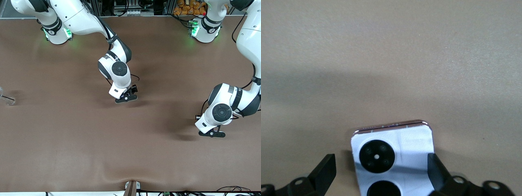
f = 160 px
- Relative to the claw's center line in the wrist camera, how far up or down is the pale lavender phone at pixel (395, 143)? Use centimetres. Round it. Write numbers in words.
- two centimetres up
